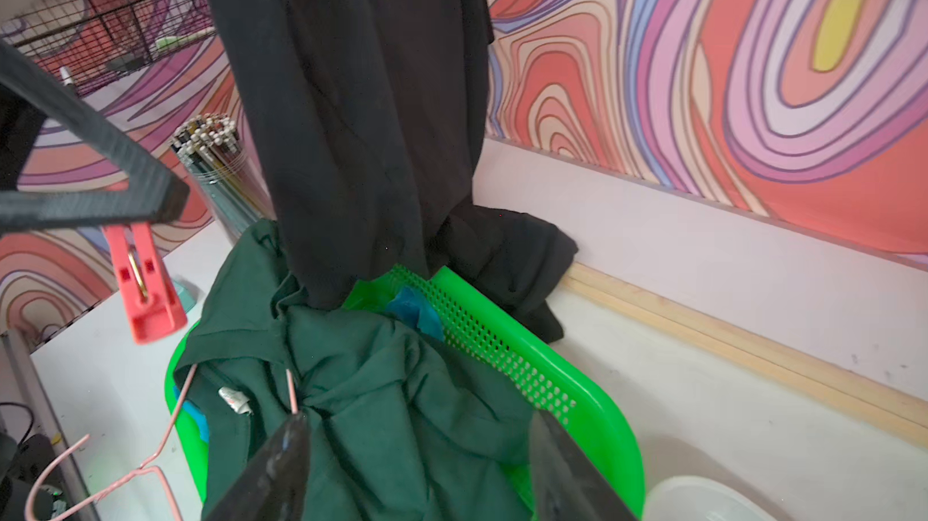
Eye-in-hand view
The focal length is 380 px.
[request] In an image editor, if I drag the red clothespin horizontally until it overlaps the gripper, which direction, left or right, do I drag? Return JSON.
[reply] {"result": "right"}
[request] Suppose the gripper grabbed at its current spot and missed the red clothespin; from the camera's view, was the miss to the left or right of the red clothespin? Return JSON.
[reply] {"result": "right"}
